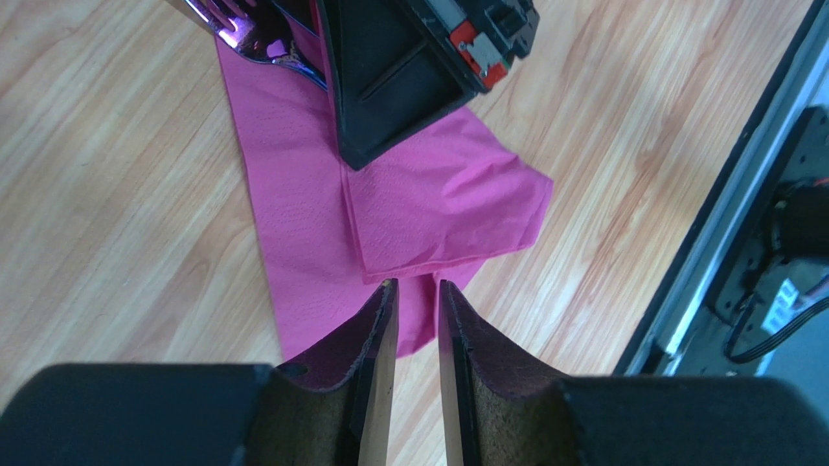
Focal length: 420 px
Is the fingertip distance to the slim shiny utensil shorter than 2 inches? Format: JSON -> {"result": false}
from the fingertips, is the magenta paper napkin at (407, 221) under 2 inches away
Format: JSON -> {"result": false}
